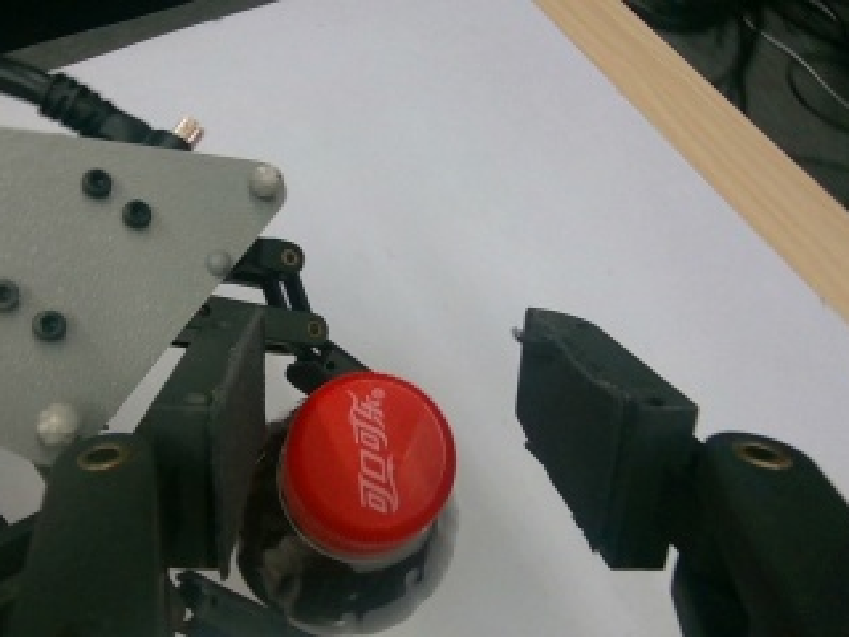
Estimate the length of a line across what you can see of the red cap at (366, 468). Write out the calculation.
Real span ~ 3.2 cm
Edges: (291, 423), (439, 512)
Span in the image = sqrt((439 - 291)**2 + (512 - 423)**2) = 173 px
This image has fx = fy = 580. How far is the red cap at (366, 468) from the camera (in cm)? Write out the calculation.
Distance = focal length * real span / span in the image = 580 * 3.2 / 173 = 10.7 cm
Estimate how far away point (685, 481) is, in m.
0.071
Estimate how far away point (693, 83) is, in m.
0.460
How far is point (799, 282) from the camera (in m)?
0.361
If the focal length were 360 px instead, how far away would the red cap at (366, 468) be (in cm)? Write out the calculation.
Distance = focal length * real span / span in the image = 360 * 3.2 / 173 = 6.7 cm
